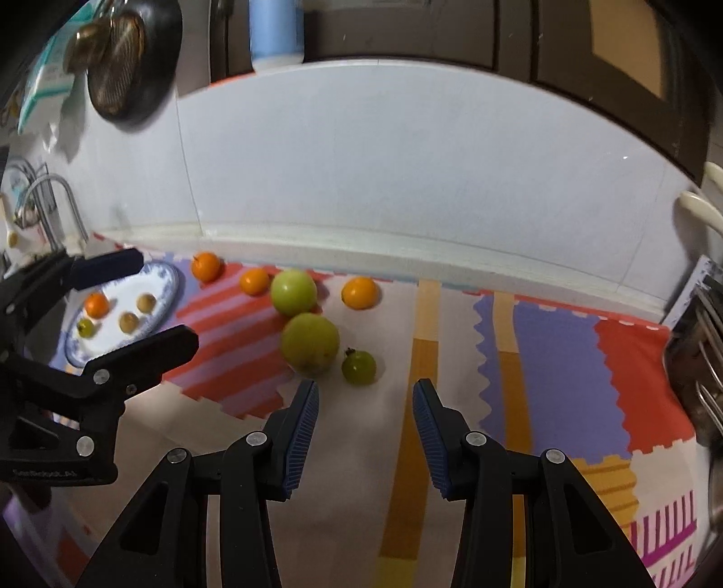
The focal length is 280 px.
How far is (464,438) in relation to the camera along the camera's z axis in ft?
0.248

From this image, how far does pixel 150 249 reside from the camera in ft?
1.204

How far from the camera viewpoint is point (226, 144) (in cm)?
25.3

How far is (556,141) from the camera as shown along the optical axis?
18.2 cm

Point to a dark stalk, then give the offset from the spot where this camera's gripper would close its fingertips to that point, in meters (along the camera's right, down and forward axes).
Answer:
(349,351), offset (-0.014, -0.003, 0.102)

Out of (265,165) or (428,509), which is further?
(265,165)

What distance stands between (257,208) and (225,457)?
12.21 inches

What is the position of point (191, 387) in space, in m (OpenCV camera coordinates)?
(-0.162, 0.071, 0.217)

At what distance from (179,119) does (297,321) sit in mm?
310

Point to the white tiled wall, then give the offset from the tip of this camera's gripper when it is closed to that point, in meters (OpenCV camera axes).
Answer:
[406,172], offset (0.040, -0.173, 0.120)

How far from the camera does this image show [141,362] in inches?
3.13

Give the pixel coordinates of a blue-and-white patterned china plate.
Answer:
(169, 283)

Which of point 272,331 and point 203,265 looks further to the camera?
point 203,265

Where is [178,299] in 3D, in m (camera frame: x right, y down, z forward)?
(-0.245, -0.016, 0.306)

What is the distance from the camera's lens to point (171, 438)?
0.177 m

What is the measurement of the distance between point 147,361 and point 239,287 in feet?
0.843

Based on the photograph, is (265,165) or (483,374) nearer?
(483,374)

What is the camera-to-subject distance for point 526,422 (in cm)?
19.8

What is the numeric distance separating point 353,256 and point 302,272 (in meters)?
0.065

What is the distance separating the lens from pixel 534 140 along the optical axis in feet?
0.626
